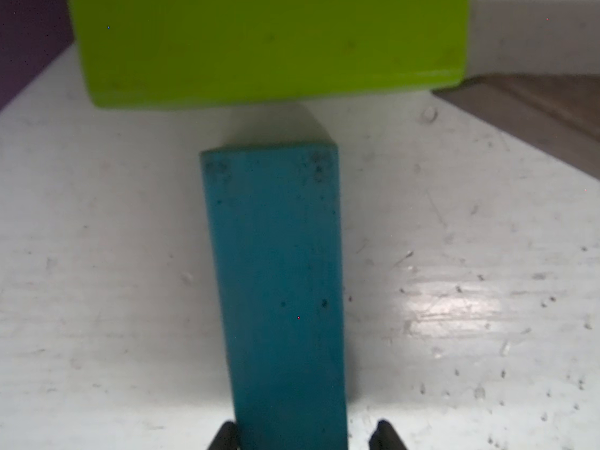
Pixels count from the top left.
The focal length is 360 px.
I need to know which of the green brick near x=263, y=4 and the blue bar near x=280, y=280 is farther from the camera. The blue bar.
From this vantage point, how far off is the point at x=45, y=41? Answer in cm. 7.8 centimetres.
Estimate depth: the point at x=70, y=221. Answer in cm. 9.6 centimetres.
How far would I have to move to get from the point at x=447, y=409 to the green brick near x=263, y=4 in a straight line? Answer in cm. 10.9 centimetres.
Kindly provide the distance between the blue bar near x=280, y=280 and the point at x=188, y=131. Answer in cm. 4.1 centimetres.
